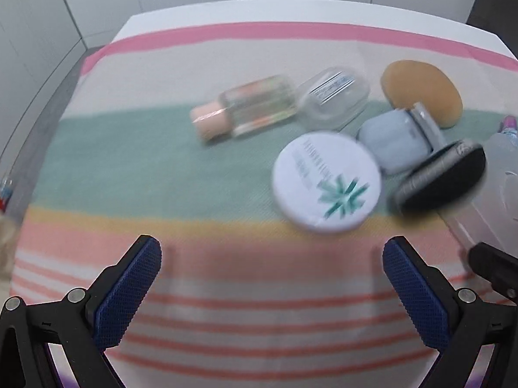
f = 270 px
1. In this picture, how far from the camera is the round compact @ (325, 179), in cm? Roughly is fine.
13
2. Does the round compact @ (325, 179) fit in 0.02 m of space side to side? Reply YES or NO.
NO
